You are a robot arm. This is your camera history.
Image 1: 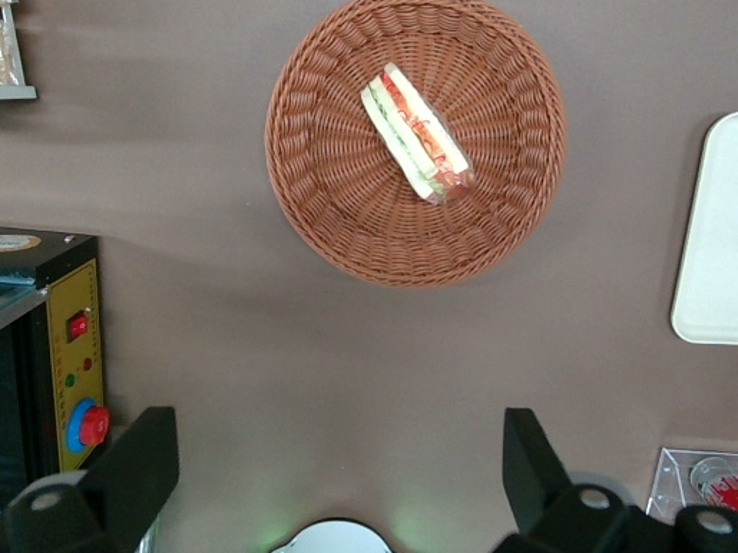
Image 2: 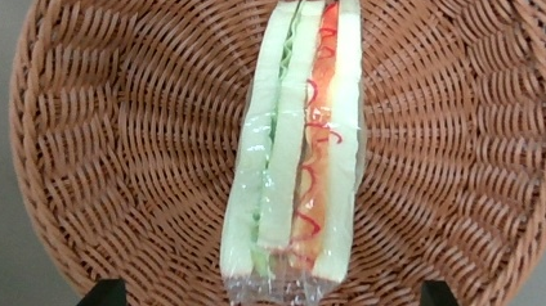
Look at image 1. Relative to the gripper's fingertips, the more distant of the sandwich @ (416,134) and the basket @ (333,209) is the basket.
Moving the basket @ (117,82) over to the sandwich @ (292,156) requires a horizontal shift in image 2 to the right.
